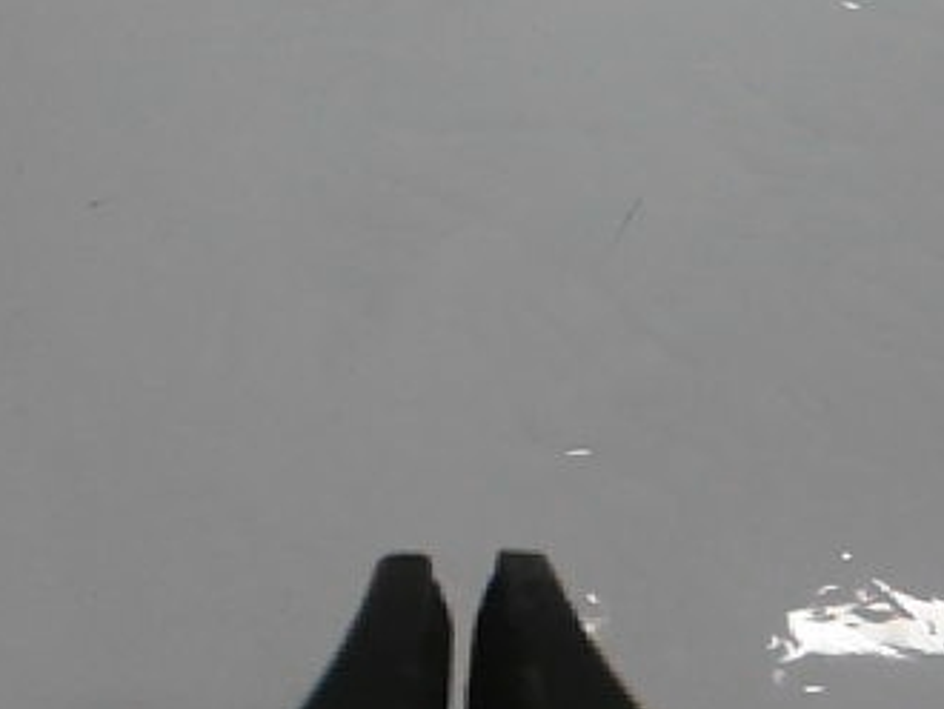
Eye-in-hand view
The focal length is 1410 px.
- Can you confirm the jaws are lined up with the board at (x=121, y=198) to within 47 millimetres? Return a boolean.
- false
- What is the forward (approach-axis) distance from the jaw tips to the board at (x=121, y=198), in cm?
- about 17.5 centimetres
